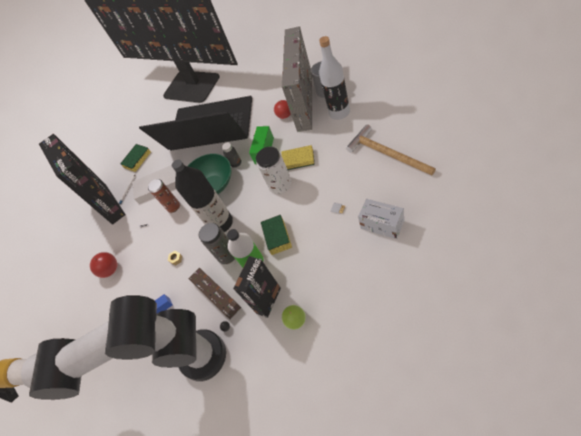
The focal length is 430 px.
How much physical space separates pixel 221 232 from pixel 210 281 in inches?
6.02

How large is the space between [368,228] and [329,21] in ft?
3.406

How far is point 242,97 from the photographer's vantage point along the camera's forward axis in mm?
1683

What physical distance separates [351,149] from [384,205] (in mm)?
281

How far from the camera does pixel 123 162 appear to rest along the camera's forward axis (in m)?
1.636

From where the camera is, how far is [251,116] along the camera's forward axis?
5.356 feet

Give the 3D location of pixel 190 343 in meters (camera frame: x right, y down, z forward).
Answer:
(-0.234, 0.294, 1.002)

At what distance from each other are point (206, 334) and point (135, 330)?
303mm

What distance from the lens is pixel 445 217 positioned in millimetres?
1218

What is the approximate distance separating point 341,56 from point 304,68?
0.265m

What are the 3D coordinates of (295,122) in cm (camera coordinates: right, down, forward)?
(1.7, -33.2, 148.8)

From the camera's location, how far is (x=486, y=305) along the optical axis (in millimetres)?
1068

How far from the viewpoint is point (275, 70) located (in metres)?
1.739

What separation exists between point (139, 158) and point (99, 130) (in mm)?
345

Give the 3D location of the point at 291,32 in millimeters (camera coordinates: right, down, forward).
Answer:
(5, -645, 1492)

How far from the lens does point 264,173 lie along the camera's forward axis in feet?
4.327

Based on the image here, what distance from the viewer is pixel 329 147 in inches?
57.33

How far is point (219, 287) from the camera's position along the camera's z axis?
4.068ft
